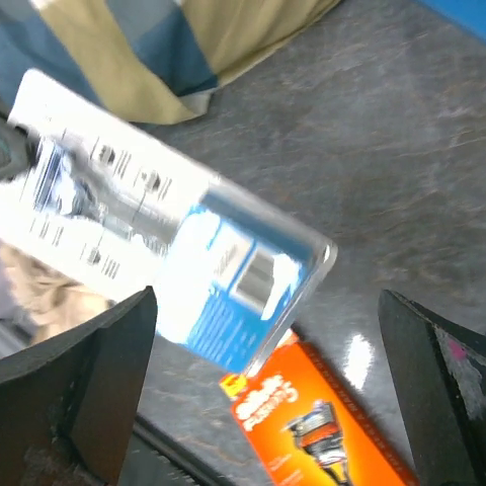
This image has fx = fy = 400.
Estimate how far from the lens the orange box at pixel <309, 432> is. A rough figure will do. Reply in plain English.
14 inches from the camera.

Identify whether the orange box at pixel <309, 432> is left or right of the gripper in the image. Reply in plain English.
Easy: right.

